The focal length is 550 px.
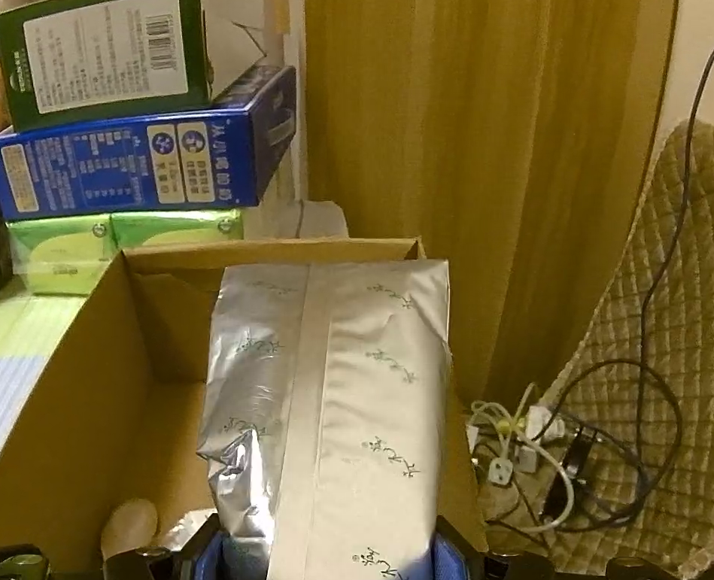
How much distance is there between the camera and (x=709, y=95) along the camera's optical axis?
59.0cm

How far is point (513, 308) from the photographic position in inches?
33.69

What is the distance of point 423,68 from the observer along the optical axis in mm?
640

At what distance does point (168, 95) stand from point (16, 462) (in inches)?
12.77

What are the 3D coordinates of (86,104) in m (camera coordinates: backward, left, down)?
(-0.435, 0.230, -0.172)

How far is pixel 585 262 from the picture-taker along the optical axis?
83.0cm

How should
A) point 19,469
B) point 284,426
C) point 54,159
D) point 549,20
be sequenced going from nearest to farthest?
point 284,426 < point 19,469 < point 54,159 < point 549,20

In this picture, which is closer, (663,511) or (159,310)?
(159,310)

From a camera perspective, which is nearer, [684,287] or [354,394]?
[354,394]

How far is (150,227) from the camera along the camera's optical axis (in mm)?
488

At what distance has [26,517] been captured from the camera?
0.717ft

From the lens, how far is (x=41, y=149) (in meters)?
0.451

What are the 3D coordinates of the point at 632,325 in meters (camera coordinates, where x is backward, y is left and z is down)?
(-0.673, -0.358, 0.034)

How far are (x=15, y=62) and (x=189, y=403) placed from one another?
348 mm

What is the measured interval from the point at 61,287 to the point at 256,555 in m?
0.510

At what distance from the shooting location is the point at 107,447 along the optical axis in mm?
323

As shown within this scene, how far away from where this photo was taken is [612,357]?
706mm

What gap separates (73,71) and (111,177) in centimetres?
10.6

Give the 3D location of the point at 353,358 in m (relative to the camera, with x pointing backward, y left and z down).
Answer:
(-0.139, 0.001, 0.017)

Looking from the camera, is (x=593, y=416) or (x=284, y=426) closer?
(x=284, y=426)

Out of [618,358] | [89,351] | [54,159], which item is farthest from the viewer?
[618,358]

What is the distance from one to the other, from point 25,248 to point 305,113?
35.1 cm

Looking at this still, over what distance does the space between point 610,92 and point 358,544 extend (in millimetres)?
743
